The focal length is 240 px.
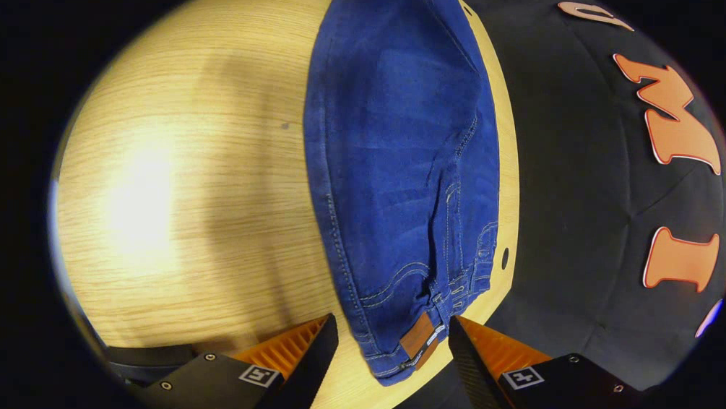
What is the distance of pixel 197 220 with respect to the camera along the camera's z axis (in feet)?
0.28

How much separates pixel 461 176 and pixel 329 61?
7.16 inches

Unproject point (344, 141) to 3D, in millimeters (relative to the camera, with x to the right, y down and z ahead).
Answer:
(-12, -42, 132)

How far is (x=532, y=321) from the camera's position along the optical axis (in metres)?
0.41

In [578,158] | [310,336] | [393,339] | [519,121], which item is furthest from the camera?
[519,121]

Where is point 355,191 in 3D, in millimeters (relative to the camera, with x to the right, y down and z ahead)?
(-5, -9, 138)

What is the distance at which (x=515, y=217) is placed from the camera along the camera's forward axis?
17.99 inches

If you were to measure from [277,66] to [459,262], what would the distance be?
257 millimetres

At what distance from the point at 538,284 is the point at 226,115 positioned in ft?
2.18

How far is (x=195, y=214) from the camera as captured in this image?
0.09m

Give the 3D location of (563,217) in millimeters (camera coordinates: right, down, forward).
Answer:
(460, 22, 388)

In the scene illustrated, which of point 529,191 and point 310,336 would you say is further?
point 529,191

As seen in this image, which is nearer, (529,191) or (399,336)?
(399,336)

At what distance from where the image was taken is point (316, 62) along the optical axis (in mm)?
117

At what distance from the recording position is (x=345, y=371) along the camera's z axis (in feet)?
0.46

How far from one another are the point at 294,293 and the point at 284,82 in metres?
0.14

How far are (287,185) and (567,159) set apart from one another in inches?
22.99

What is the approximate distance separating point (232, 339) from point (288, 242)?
0.07 m

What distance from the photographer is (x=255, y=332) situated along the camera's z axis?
9.9cm

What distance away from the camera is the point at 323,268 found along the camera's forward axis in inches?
5.16

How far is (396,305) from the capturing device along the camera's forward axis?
6.36 inches

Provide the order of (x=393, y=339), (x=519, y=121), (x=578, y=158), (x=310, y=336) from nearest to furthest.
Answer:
(x=310, y=336) → (x=393, y=339) → (x=578, y=158) → (x=519, y=121)

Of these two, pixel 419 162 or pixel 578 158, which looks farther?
pixel 578 158
